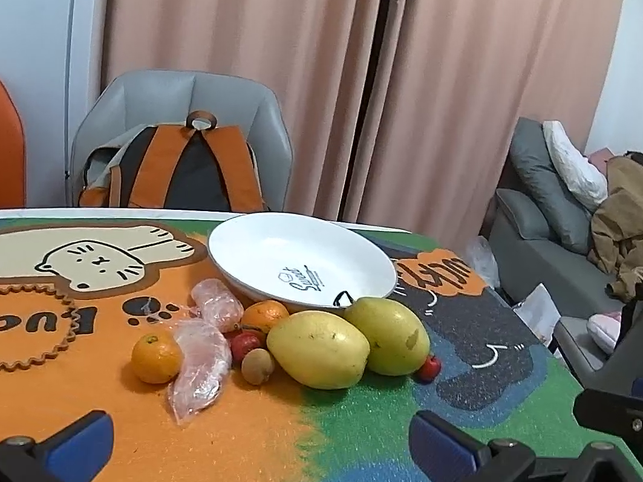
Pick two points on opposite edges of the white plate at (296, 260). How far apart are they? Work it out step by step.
Real size ≈ 20.3 cm
Edge pixels: (208, 246), (395, 275)
Apparent size = √((395 - 208)² + (275 - 246)²) = 189 px
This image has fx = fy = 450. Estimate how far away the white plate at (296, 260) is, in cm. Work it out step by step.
Depth = focal length × real size / apparent size = 450 × 20.3 / 189 = 48.3 cm
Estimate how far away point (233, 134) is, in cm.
86.4
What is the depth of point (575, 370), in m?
1.047
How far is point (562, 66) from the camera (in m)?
1.673
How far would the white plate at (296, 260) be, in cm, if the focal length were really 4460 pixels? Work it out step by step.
Depth = focal length × real size / apparent size = 4460 × 20.3 / 189 = 479.0 cm
